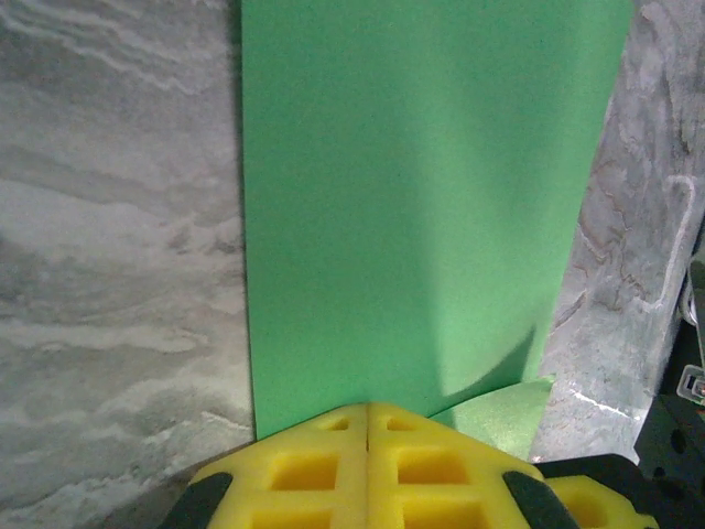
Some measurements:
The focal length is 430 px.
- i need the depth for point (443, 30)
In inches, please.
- approximately 3.1 in
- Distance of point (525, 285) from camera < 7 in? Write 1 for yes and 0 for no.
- 1
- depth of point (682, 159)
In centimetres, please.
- approximately 21.7 cm
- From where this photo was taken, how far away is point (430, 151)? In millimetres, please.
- approximately 84 mm
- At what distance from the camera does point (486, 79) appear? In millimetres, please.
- approximately 90 mm
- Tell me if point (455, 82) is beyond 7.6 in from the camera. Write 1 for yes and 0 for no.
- 0
